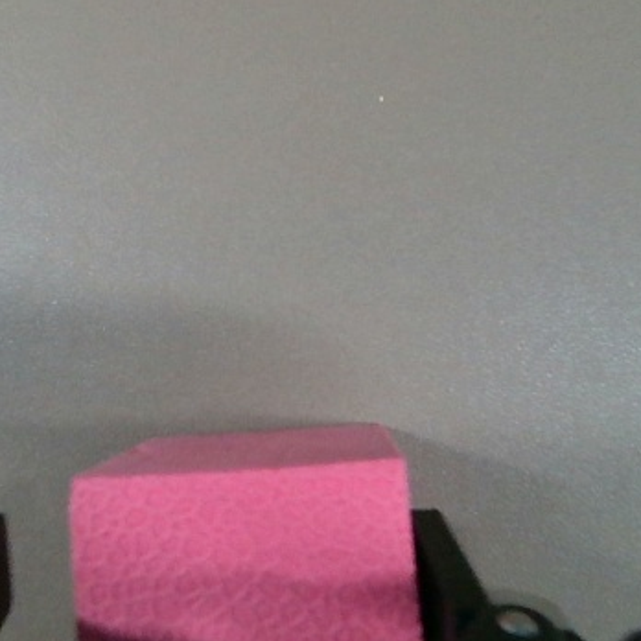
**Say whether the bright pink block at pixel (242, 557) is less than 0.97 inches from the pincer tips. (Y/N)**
N

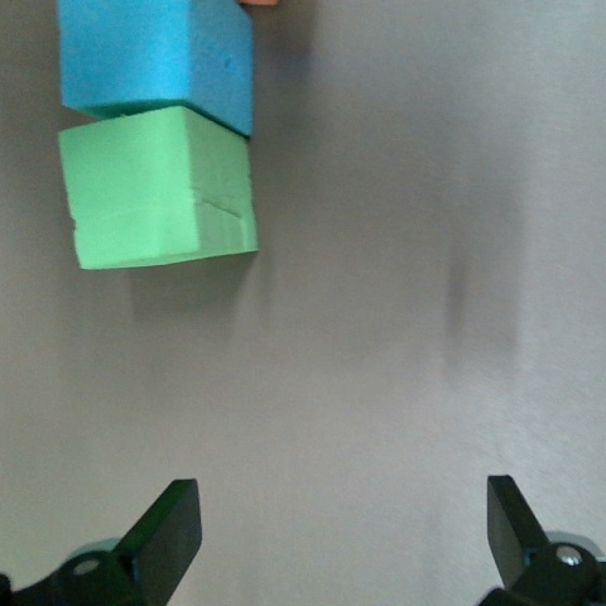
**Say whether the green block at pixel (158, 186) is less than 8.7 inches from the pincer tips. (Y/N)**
Y

